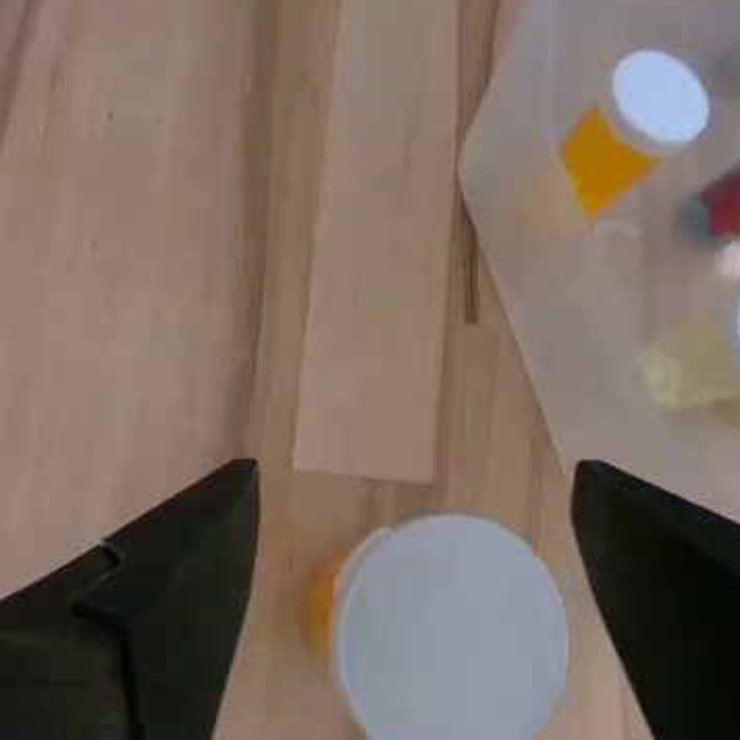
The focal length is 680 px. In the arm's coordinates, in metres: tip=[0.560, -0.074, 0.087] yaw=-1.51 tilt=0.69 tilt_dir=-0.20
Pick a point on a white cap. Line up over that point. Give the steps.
White cap: pixel (447, 624)
Where the gripper would land: (334, 524)
Error right in the picture ≈ 0.011 m
Error up in the picture ≈ -0.023 m
Picture right, in the arm's axes = (cos(yaw), sin(yaw)) = (cos(-1.51), sin(-1.51)) = (0.061, -0.998)
Picture up, in the arm's axes = (-sin(yaw), cos(yaw)) = (0.998, 0.061)
Move = error right · picture right + error up · picture up = 0.011 · (0.061, -0.998) + (-0.023) · (0.998, 0.061) = (-0.022, -0.012) m
New position = tip + move = (0.560, -0.074) + (-0.022, -0.012) = (0.538, -0.086) m
Length of the move = √((-0.022)² + (-0.012)²) = 0.025 m
Lined up before the move (within 0.02 m)? 0.025 ≥ 0.02, so no
